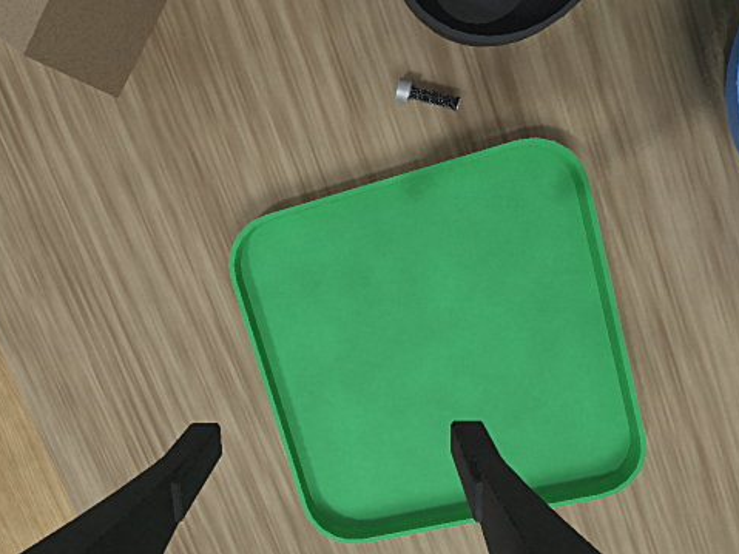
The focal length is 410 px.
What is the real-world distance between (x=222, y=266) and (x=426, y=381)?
0.144m

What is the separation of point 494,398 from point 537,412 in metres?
0.027

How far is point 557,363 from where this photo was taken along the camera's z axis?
0.247 m

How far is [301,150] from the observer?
0.242m

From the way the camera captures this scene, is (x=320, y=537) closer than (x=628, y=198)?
No

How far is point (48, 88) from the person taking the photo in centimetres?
24.5

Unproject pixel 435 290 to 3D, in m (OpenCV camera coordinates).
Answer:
(0.038, 0.008, 0.245)

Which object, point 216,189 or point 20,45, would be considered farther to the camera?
point 216,189

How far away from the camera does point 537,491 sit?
258mm

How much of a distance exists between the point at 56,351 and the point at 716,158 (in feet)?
1.350

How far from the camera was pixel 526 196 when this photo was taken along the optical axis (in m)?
0.236

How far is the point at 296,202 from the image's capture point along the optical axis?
0.807 feet

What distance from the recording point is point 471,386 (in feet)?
0.825

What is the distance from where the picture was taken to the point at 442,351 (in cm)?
25.0

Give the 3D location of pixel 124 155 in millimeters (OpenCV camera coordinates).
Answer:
(-150, -74, 248)

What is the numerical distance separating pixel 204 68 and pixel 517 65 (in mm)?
178

